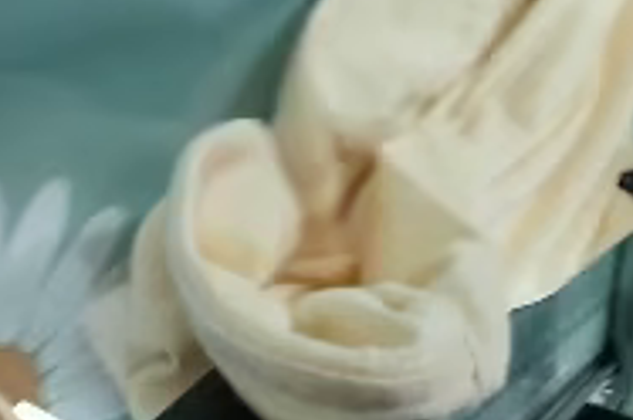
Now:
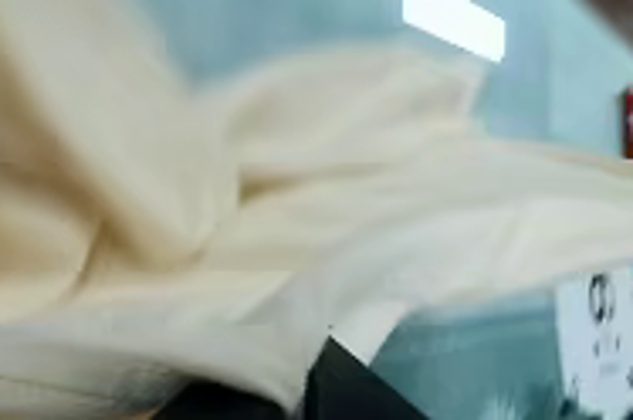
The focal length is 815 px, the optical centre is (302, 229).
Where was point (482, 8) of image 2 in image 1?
out of view
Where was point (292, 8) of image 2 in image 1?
out of view
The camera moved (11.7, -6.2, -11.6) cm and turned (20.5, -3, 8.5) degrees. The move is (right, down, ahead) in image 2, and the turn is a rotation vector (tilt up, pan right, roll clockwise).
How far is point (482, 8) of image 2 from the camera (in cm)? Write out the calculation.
Match in image 1: out of view, so can't triangulate
Depth by eye ~ 85.4 cm
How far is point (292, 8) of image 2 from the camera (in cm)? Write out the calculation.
Match in image 1: out of view, so can't triangulate
Depth by eye ~ 57.1 cm
